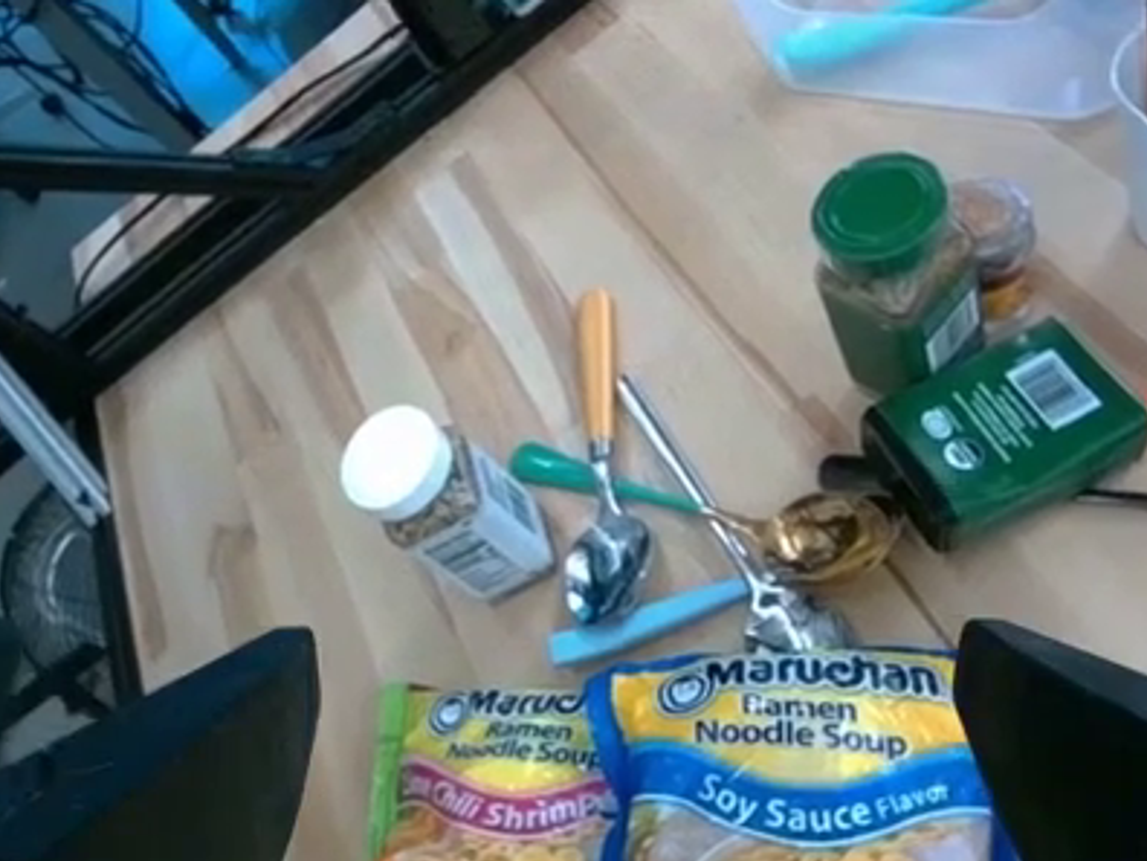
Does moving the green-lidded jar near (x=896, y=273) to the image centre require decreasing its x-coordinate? Yes.
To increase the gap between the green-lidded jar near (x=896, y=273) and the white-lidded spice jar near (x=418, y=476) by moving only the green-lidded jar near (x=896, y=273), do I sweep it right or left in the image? Right.
